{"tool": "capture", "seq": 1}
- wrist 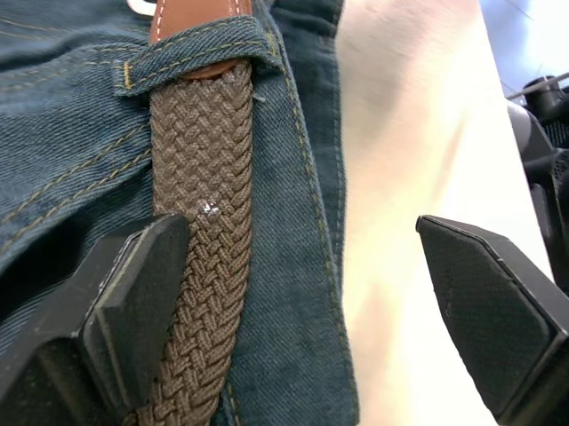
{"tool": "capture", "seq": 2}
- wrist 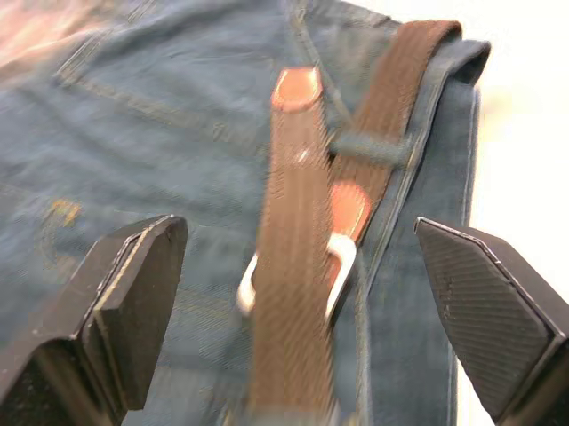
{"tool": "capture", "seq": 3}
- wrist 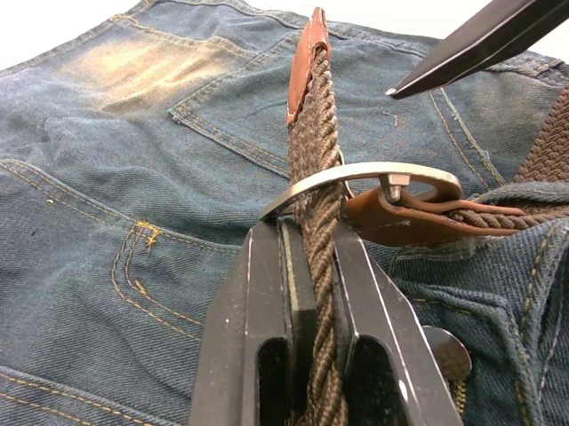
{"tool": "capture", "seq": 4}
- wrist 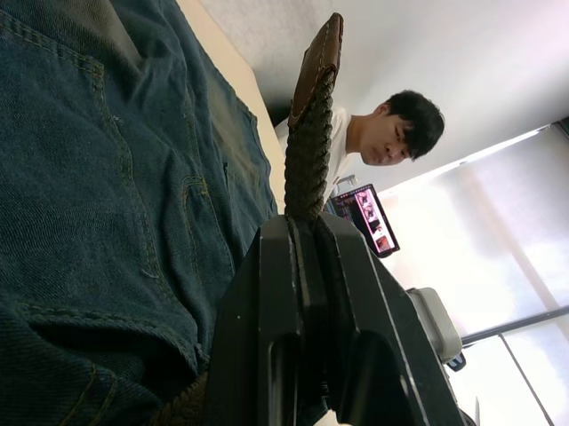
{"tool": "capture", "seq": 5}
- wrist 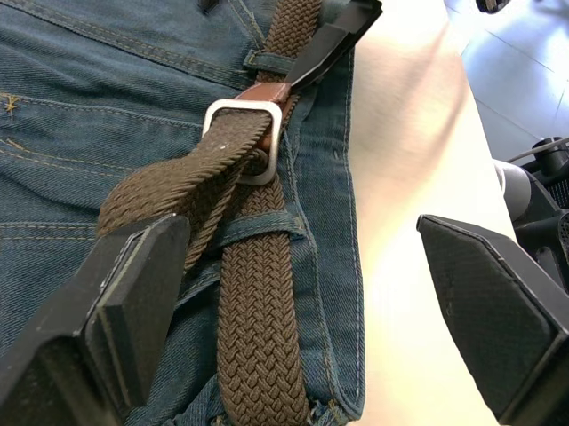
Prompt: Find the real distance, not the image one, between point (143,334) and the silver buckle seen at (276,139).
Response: About 11.2 cm.

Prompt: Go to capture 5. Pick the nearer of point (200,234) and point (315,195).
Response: Pretty sure it's point (200,234).

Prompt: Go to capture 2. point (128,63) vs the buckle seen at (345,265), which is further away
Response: Looks like point (128,63).

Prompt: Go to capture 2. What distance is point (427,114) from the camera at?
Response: 19.4 cm, roughly.

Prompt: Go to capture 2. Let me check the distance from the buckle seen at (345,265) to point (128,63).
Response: Close to 20.7 cm.

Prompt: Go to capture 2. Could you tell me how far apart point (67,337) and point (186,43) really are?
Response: roughly 24.9 cm

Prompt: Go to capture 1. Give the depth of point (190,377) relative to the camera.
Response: It's roughly 8.9 cm from the lens.

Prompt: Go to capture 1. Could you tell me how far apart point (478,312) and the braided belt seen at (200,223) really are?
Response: About 7.3 cm.

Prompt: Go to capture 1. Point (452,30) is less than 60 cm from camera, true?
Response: yes

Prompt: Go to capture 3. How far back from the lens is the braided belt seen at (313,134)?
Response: Somewhere near 8.4 cm.

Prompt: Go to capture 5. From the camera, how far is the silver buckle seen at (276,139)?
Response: That's 16.0 cm.

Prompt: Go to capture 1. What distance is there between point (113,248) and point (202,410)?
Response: roughly 4.9 cm

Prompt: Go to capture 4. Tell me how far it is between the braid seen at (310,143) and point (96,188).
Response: My estimate is 14.1 cm.

